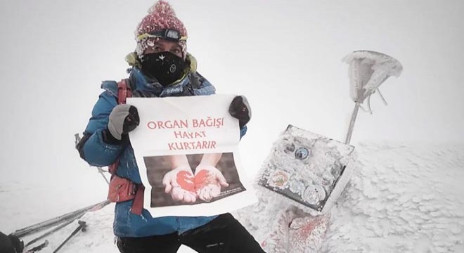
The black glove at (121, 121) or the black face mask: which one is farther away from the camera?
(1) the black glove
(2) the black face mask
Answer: (2) the black face mask
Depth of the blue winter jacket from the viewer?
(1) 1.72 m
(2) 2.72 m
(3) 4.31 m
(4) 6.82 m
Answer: (1) 1.72 m
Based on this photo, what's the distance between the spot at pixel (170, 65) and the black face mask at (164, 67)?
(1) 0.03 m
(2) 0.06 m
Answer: (1) 0.03 m
